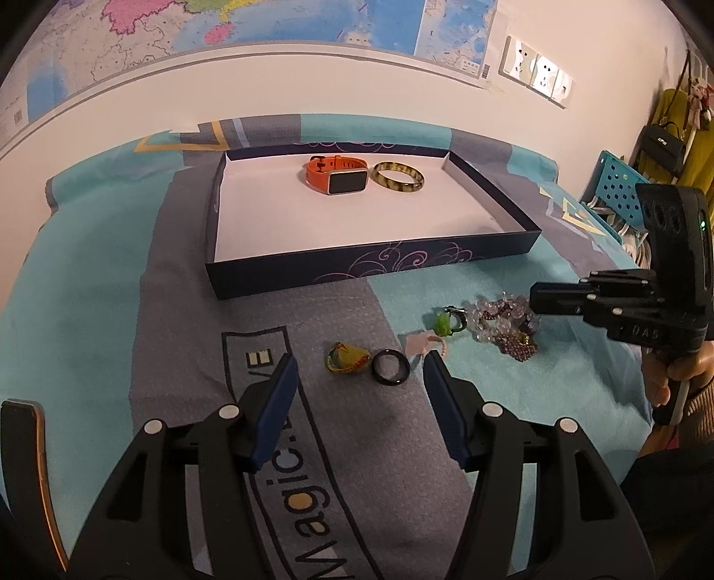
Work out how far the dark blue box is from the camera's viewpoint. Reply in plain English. That's 18.9 cm.
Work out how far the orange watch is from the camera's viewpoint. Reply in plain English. That's 24.3 cm.
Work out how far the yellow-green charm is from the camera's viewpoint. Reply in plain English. That's 14.3 cm.
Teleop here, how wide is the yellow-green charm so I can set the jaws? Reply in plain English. About 1.6 cm across.
